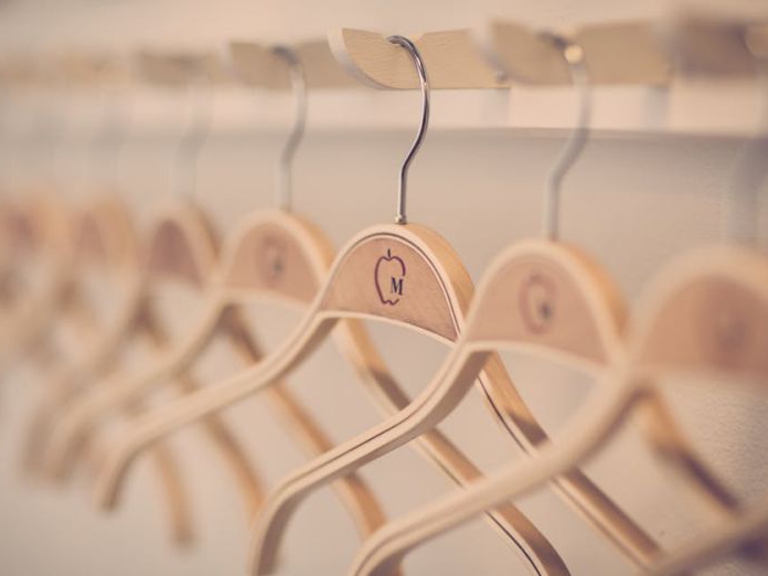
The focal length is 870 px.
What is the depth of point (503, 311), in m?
0.489
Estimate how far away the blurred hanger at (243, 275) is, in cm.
68.0
